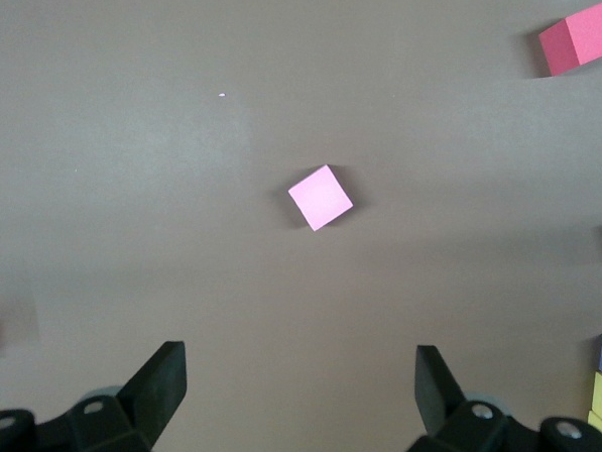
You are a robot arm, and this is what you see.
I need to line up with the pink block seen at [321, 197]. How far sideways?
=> 0.4 cm to the right.
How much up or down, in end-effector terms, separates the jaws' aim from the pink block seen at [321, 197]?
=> 5.8 cm up.
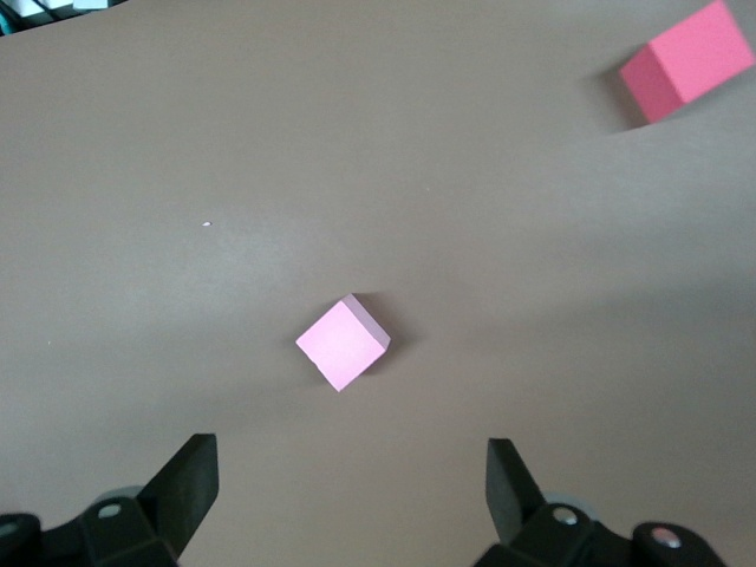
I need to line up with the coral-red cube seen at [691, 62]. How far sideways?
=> 26.3 cm to the right.
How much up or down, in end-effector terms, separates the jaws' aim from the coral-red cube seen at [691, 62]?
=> 22.8 cm up.
